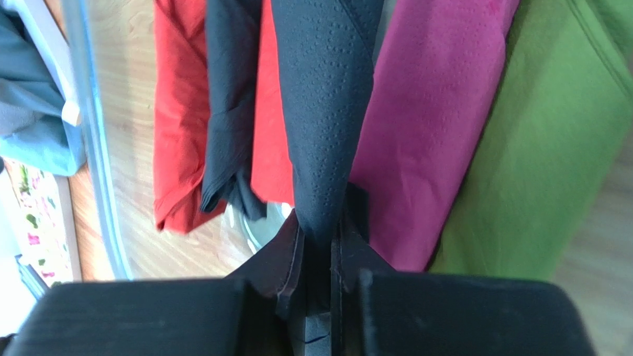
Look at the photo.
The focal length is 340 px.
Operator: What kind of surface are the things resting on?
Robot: They are on a light, wood-look surface.
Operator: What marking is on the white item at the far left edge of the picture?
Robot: A pink and green floral print
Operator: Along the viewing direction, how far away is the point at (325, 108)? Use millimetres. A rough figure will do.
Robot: 88 millimeters
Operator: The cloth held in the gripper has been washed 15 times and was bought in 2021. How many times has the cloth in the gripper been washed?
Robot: 15 times
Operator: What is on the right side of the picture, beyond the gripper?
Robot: It is a piece of folded or rolled green fabric.
